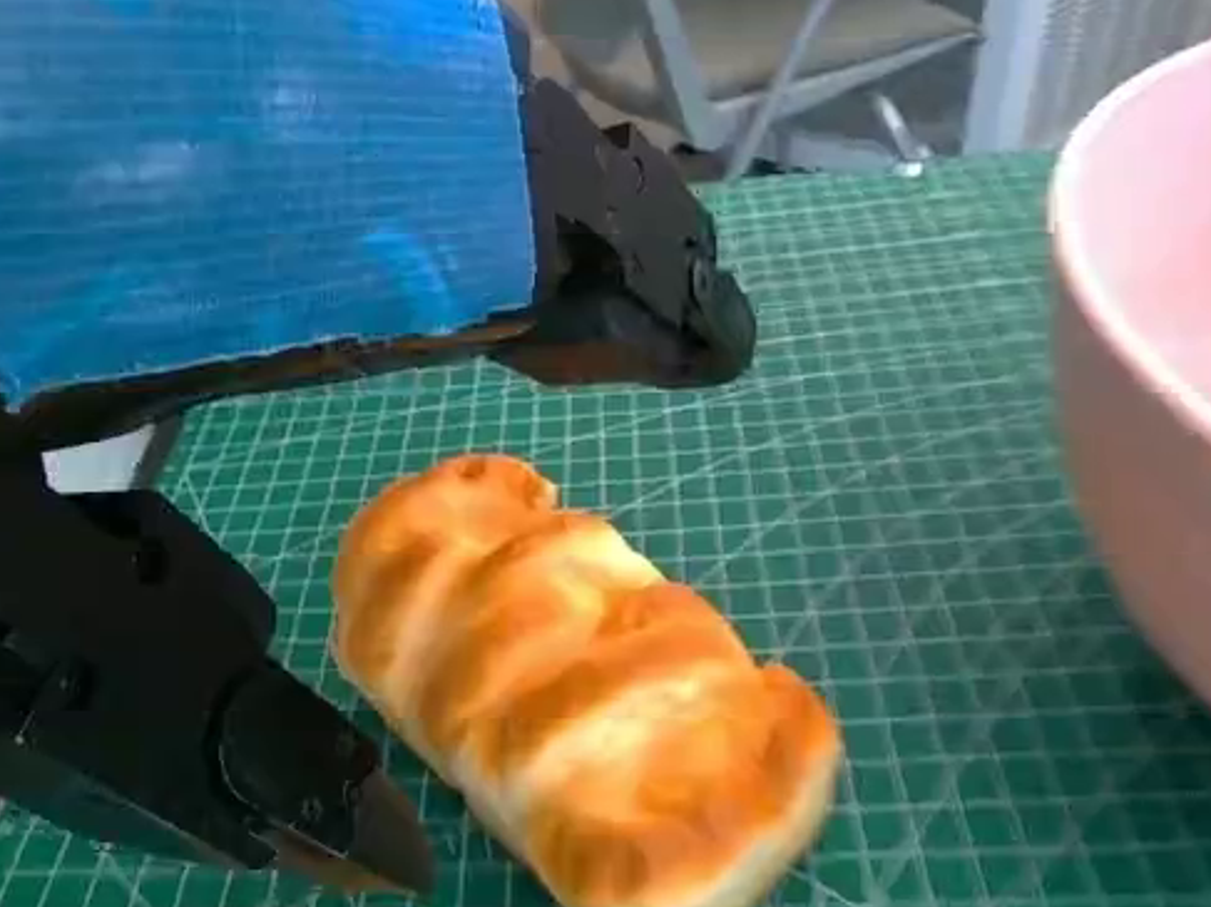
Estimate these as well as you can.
Query: open gripper how much for the loaf in centimeters? Round it.
Result: 5
Query: I need the length of the loaf. Measure in centimeters. Round it.
Result: 11
Query: At what distance from the camera does the loaf appear in centimeters? Round it.
Result: 16
